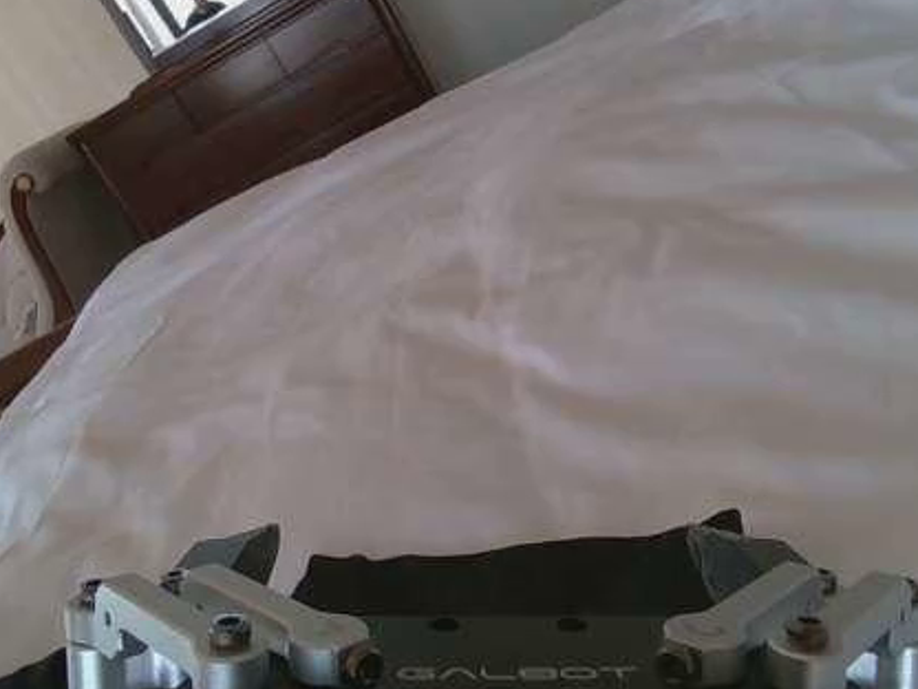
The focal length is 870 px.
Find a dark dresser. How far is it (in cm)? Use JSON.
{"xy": [318, 71], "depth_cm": 283.3}
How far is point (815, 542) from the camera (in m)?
0.30
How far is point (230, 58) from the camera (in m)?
2.81
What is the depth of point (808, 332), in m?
0.40
